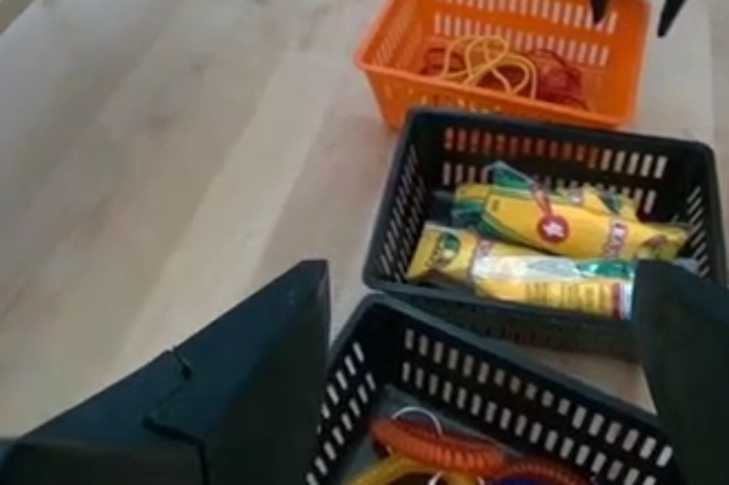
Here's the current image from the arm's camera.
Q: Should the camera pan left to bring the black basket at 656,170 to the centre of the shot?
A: no
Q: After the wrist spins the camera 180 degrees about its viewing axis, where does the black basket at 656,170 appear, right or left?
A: left
